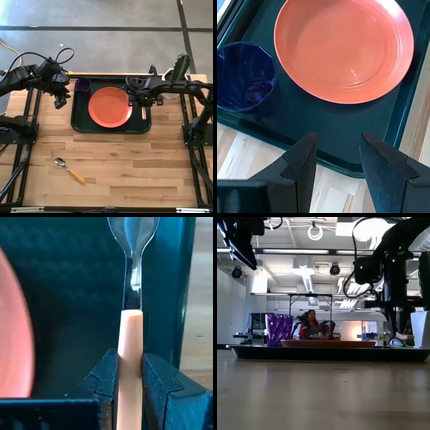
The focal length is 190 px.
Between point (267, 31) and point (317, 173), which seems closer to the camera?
point (317, 173)

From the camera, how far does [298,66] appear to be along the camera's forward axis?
1.126 ft

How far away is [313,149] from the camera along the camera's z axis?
0.09 metres

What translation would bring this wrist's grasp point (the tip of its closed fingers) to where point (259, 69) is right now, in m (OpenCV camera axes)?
(-0.106, -0.076, 0.179)

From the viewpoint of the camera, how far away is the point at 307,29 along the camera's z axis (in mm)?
370

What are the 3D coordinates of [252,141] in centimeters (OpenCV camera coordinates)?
(-12.0, 5.9, 32.4)

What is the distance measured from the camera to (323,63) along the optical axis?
35.8 centimetres

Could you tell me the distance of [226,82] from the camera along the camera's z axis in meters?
0.27

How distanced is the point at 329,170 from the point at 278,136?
0.341ft

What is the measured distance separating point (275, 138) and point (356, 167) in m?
0.14

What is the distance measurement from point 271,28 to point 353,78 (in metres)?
0.19

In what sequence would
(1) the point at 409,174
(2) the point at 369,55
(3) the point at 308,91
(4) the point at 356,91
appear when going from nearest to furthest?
1. (1) the point at 409,174
2. (3) the point at 308,91
3. (4) the point at 356,91
4. (2) the point at 369,55

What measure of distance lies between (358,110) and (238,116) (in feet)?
0.69

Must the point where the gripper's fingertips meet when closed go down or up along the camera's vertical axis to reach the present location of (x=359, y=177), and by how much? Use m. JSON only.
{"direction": "down", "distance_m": 0.092}

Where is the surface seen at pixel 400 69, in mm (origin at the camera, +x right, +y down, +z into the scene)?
(138, -66, 343)

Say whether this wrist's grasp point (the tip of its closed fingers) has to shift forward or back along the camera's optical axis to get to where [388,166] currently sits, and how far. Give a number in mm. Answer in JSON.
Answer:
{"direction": "back", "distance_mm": 38}

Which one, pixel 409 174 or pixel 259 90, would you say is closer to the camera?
pixel 409 174

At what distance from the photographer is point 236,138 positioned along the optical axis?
323 millimetres

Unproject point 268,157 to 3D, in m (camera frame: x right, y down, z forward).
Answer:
(-0.092, 0.086, 0.319)

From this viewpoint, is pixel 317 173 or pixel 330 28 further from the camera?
pixel 330 28

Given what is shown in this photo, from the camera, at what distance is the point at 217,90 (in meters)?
0.25

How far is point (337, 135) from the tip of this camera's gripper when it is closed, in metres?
0.23

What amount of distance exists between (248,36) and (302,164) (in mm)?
362

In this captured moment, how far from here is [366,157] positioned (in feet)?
0.31

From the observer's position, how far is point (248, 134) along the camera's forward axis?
308 mm

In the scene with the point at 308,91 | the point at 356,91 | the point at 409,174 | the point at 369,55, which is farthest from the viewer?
the point at 369,55

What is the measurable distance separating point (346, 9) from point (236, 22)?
0.701 ft
